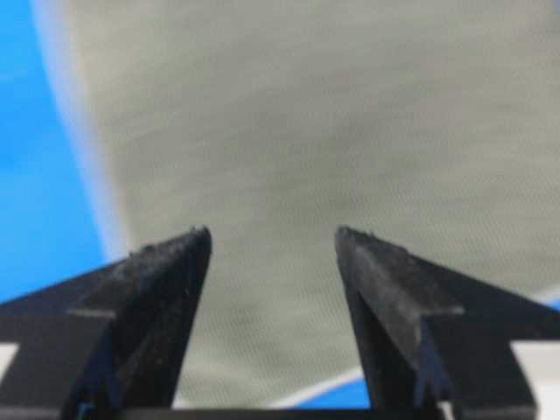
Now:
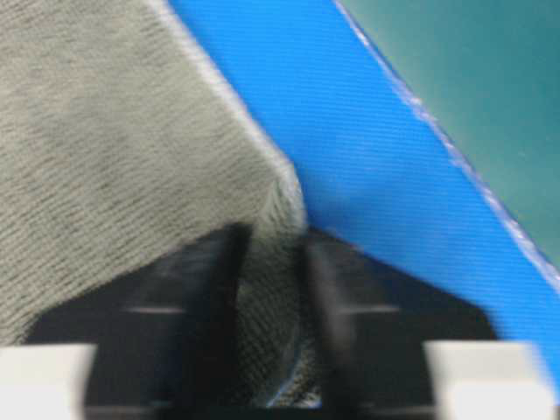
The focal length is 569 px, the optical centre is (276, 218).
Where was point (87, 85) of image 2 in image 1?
out of view
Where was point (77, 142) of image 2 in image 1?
out of view
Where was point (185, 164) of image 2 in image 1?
out of view
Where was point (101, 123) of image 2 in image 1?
out of view
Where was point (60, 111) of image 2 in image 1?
out of view
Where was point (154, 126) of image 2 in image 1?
out of view
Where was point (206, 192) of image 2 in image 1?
out of view
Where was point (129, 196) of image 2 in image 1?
out of view
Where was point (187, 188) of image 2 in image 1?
out of view
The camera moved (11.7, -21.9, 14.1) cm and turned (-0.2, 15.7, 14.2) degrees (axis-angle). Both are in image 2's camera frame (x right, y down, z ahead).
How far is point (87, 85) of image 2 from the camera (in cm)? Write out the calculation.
In image 1: out of view, so can't triangulate
Depth ~ 16.6 cm
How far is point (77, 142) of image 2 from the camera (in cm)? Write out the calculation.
In image 1: out of view, so can't triangulate
Depth ~ 16.4 cm
